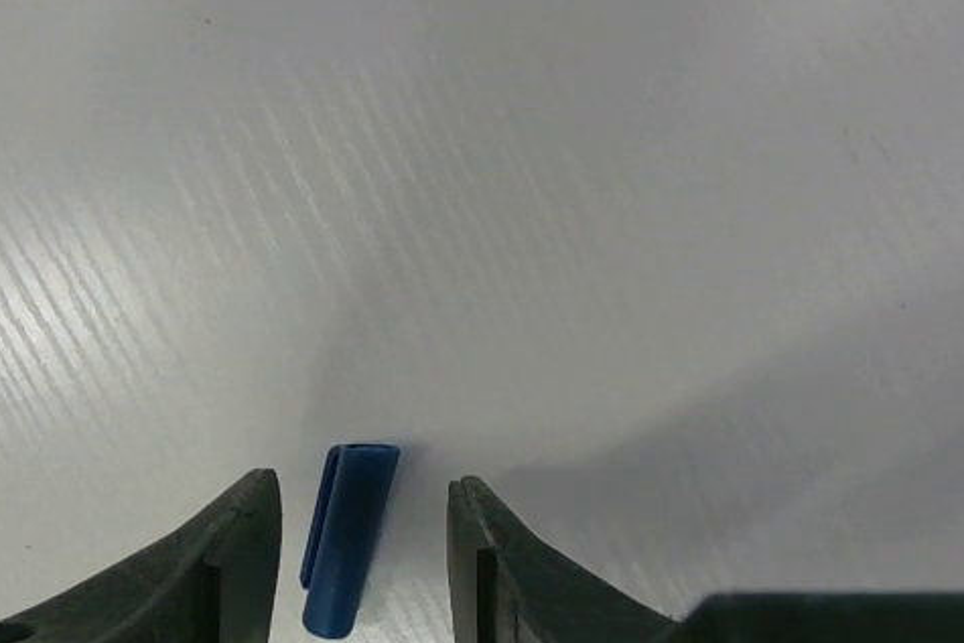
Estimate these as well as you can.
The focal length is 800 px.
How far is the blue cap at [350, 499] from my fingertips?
Looks like 12mm.
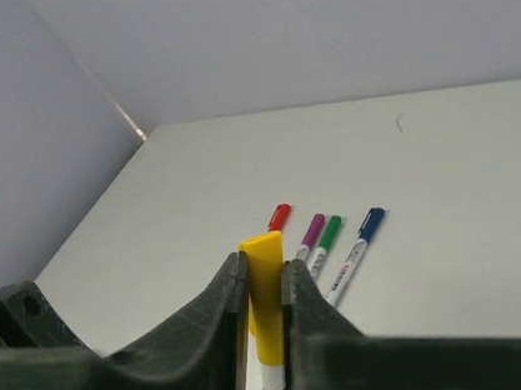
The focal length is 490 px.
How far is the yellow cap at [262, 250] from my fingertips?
Looks like 10mm.
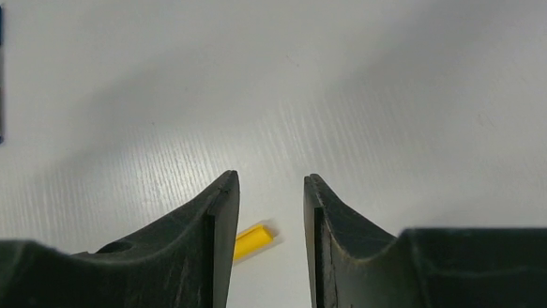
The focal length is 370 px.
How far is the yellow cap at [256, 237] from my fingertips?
Looks like 107mm.
